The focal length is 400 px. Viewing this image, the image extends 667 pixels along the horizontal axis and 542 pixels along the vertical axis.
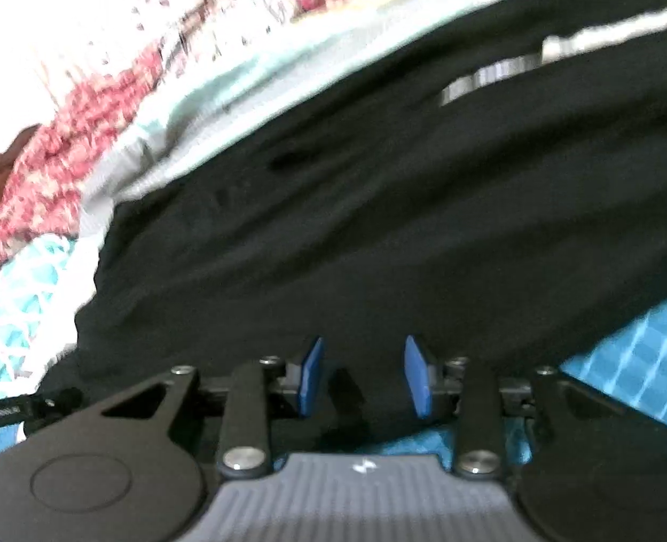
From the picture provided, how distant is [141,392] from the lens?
8.0 cm

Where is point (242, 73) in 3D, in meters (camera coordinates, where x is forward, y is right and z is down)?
(0.614, -0.162, -0.335)

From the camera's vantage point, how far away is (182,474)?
0.053 meters

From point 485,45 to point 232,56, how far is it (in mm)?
508

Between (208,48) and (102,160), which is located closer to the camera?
(208,48)

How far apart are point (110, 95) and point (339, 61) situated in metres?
0.913

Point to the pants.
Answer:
[398, 205]

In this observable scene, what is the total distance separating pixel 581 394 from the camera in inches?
2.87

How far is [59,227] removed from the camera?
85.9cm

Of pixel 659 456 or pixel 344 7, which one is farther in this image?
pixel 344 7

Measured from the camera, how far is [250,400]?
0.258 ft

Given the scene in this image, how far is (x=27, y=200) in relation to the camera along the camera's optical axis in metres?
0.870

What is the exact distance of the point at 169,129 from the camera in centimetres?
73.5

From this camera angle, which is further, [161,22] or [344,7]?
[161,22]

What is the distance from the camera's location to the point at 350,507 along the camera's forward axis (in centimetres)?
4.9

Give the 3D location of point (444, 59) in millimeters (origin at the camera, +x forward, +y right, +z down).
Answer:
(288, 89, -175)

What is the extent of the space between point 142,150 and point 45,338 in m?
0.448

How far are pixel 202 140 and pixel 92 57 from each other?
1094 mm
